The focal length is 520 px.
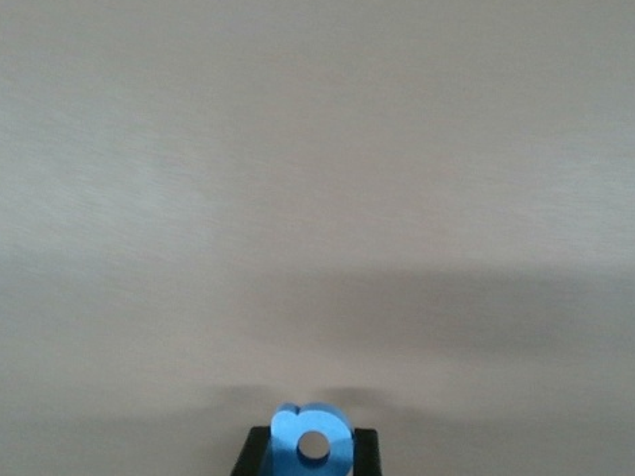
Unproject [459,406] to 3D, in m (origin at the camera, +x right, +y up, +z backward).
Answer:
(0.053, -0.063, -0.188)

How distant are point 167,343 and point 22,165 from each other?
80 mm

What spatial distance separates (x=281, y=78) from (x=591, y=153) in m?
0.116

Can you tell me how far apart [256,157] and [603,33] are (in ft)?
0.441

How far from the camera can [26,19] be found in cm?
19.0

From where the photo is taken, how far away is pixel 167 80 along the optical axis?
7.46 inches

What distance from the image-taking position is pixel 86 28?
0.190 meters

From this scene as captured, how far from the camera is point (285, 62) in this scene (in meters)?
0.190

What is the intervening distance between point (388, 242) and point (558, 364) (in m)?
0.079

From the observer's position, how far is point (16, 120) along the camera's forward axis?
7.45 inches

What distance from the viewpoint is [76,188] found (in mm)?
189

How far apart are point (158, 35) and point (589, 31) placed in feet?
0.508

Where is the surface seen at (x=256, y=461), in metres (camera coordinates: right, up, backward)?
(-0.016, -0.060, -0.138)

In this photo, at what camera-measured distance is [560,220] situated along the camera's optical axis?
0.189 meters

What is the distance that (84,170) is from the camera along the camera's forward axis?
189mm

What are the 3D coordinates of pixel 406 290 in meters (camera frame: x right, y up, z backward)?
(0.033, -0.019, -0.189)

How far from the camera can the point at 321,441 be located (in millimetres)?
156

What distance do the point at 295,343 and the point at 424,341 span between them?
0.047m
